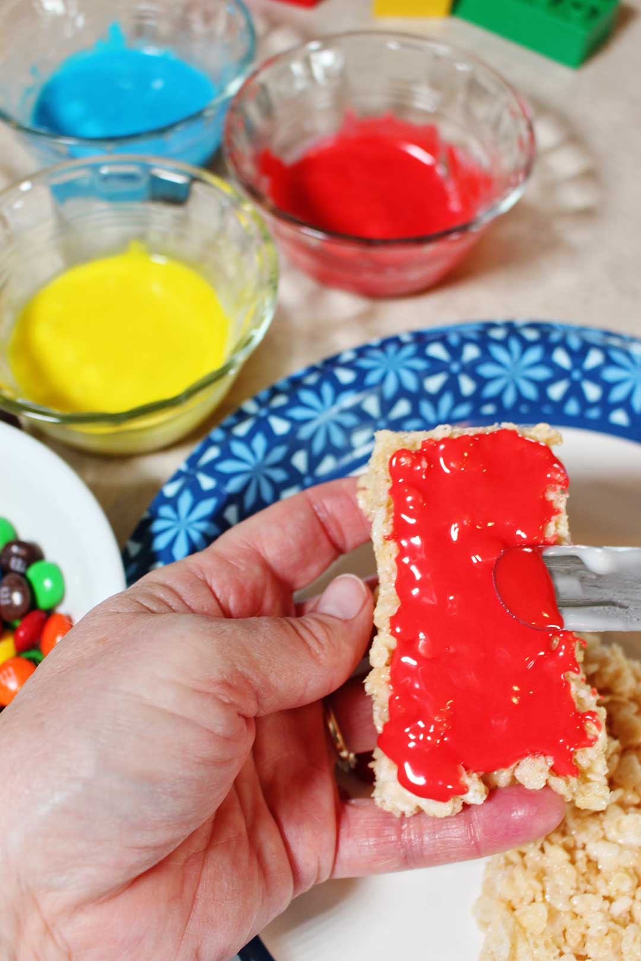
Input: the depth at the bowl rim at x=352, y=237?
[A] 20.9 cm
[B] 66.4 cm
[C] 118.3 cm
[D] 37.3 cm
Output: D
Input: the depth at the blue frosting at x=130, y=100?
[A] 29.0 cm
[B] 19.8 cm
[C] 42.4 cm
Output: C
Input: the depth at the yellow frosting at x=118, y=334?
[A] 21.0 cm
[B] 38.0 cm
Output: B
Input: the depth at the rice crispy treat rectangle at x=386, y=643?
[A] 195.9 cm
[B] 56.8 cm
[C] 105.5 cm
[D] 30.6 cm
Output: D
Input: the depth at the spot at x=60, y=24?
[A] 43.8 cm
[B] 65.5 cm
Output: A
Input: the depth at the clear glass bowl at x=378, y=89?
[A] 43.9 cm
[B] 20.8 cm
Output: A
